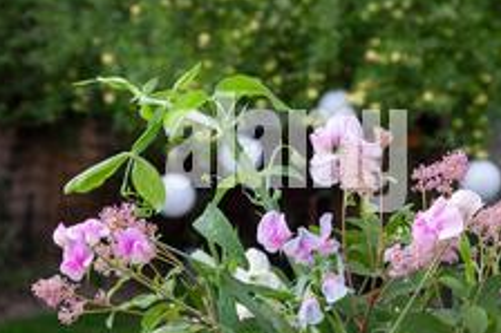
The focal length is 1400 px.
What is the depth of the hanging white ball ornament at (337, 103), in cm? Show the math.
Edges: (316, 111), (351, 102)
Real size ≈ 16.0 cm
Size in the image = √((351 - 316)² + (111 - 102)²) = 36 px
Distance = focal length × real size / size in the image = 1400 × 16.0 / 36 = 622.2 cm
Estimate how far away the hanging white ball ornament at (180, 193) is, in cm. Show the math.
Edges: (178, 173), (178, 218)
Real size ≈ 20.2 cm
Size in the image = 218 - 173 = 45 px
Distance = focal length × real size / size in the image = 1400 × 20.2 / 45 = 628.4 cm
